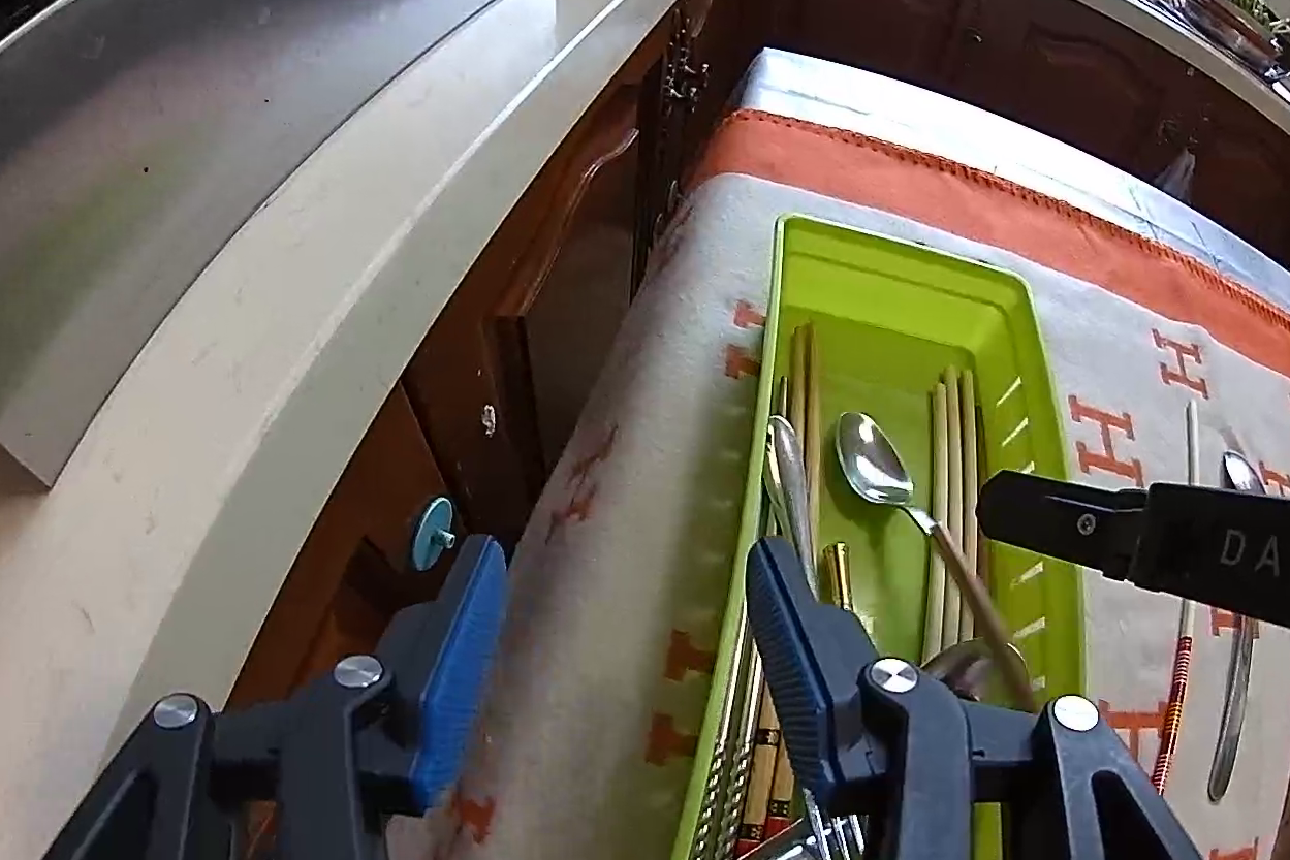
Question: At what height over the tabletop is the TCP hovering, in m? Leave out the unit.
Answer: 0.076

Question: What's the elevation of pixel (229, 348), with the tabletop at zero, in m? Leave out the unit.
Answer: 0.097

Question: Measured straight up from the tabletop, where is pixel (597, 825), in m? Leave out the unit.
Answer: 0.000

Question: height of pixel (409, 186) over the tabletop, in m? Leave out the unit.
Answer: 0.097

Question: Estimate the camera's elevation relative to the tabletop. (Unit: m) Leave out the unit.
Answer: 0.202

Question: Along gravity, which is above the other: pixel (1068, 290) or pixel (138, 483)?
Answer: pixel (138, 483)

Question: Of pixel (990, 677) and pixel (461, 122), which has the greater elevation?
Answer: pixel (461, 122)

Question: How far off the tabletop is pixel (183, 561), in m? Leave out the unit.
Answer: 0.096

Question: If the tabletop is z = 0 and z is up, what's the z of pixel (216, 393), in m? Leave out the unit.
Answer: 0.096

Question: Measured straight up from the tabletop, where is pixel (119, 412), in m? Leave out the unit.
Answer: 0.096

